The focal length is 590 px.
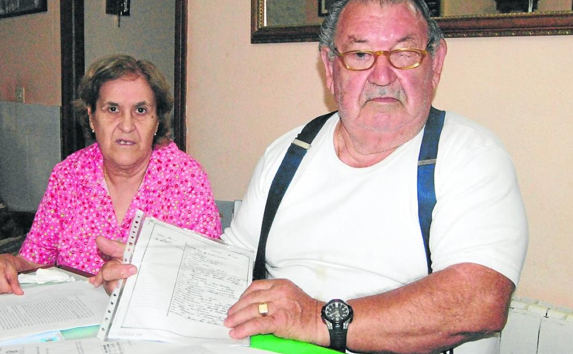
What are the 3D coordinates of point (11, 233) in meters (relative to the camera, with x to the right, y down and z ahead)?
(-1.19, 0.24, 2.55)

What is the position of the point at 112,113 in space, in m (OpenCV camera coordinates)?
(-0.57, -0.21, 1.93)

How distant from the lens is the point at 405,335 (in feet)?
3.66

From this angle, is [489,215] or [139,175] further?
[139,175]

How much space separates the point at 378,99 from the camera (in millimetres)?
1389

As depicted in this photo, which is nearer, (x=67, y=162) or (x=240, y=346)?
(x=240, y=346)

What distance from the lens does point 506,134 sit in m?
1.72

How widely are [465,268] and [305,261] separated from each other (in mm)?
420

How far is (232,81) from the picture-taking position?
2451 millimetres

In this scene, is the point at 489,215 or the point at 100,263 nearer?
the point at 489,215

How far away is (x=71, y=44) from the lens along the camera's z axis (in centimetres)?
331

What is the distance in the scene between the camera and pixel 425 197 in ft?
4.18

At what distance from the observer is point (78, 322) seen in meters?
1.15

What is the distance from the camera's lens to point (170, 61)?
12.9ft

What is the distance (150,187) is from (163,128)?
0.79ft

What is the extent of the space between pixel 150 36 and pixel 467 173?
2926mm

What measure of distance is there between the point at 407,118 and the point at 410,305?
1.50 ft

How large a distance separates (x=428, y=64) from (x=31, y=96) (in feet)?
9.67

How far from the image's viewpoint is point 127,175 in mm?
1947

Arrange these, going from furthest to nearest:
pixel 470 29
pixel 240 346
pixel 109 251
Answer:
pixel 470 29
pixel 109 251
pixel 240 346

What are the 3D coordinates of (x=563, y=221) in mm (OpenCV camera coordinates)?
(772, 124, 1640)

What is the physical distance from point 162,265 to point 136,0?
2.92 metres

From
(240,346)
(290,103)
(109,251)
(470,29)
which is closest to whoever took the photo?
(240,346)
